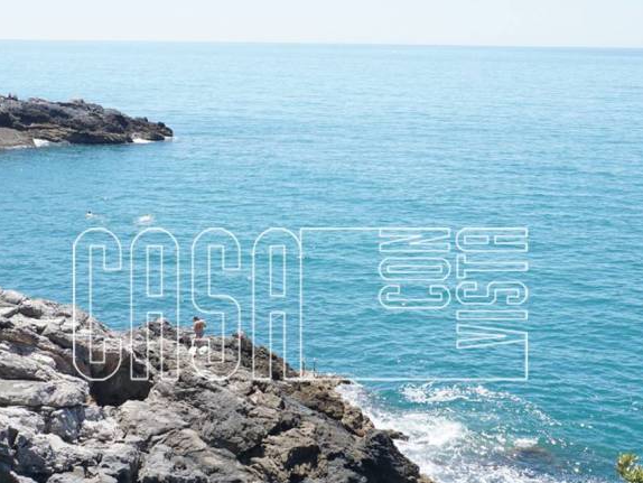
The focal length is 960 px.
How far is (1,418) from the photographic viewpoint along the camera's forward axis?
2421 centimetres

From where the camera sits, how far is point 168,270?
5604 cm

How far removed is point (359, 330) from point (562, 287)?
1409 cm

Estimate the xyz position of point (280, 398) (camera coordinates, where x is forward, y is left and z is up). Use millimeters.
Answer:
(32853, 1407, -5397)

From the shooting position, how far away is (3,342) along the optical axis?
31778mm

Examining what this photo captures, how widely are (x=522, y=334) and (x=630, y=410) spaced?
9.95 metres

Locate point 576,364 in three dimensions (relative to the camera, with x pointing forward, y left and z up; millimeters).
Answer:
(42746, -11307, -5480)

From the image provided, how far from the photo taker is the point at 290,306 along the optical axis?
4955 cm

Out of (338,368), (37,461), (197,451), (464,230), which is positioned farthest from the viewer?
(464,230)

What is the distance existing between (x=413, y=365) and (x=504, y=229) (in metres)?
28.5

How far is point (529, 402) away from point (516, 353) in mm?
6227

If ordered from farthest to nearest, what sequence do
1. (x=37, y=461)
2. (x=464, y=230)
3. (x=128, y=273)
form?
(x=464, y=230) > (x=128, y=273) > (x=37, y=461)

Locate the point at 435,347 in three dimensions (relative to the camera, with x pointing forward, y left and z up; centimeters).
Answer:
(4481, -530, -497)

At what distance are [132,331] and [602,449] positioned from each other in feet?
59.0

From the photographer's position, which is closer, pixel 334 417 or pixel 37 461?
pixel 37 461

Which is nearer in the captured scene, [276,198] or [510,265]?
[510,265]

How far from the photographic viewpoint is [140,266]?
57.2 m

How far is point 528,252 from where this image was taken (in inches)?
2453

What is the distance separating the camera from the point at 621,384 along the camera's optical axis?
4058cm

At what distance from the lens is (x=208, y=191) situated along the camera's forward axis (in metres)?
79.9

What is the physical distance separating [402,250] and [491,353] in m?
20.2

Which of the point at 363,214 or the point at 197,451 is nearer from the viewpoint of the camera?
the point at 197,451

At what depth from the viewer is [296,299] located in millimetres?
50796
